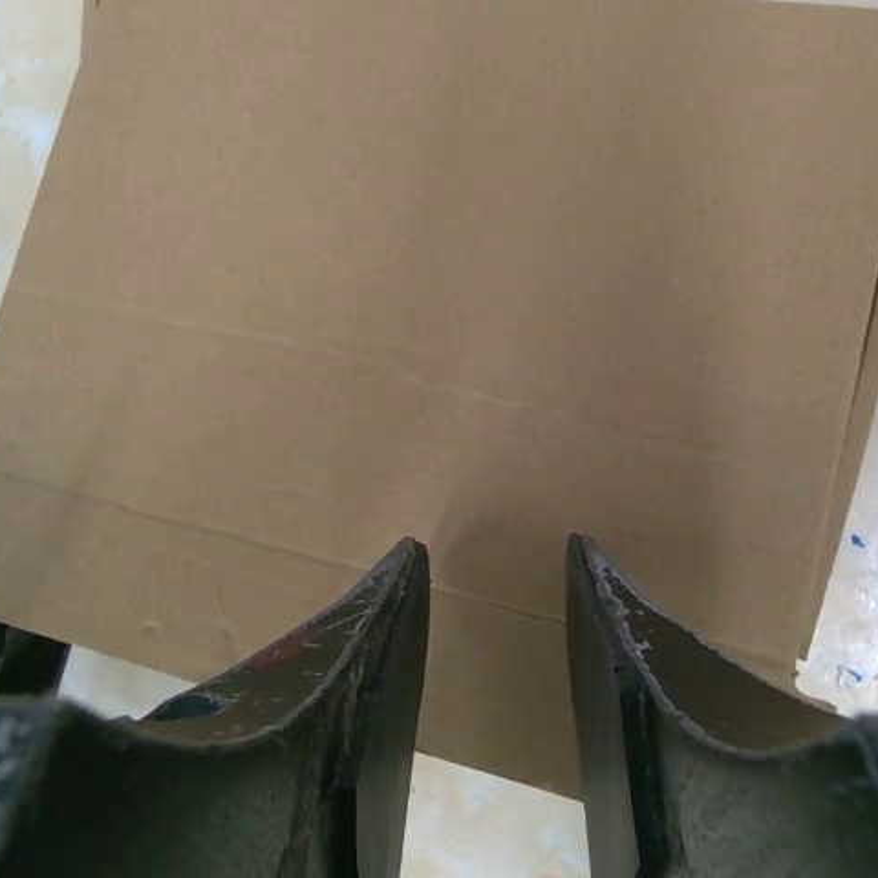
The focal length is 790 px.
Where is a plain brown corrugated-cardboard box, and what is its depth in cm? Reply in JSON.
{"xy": [467, 255], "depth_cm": 17.1}
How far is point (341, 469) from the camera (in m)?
0.169
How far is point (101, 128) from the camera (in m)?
0.190
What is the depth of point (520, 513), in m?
0.163
